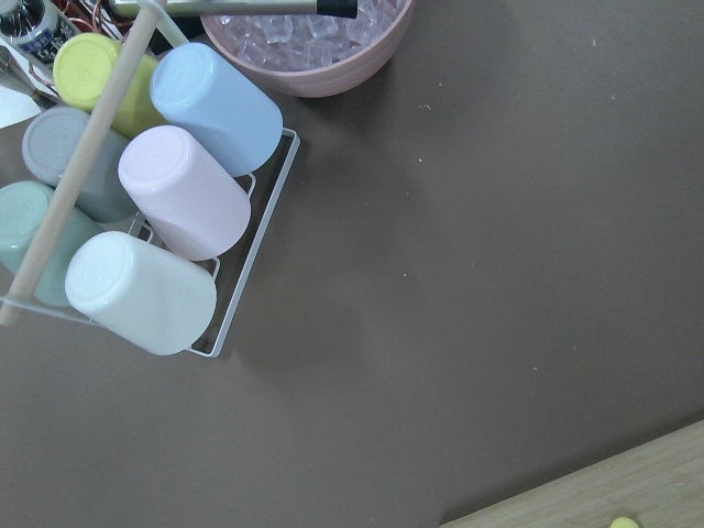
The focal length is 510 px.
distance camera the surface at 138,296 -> Its depth is about 33.5cm.
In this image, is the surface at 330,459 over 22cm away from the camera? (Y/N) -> Y.
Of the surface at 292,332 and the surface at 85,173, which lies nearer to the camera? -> The surface at 85,173 is nearer.
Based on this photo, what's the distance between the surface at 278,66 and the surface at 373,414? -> Estimated: 32.3cm.
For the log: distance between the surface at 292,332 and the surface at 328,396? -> Best guess: 6.6cm.
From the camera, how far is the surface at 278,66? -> Its depth is about 47.1cm.
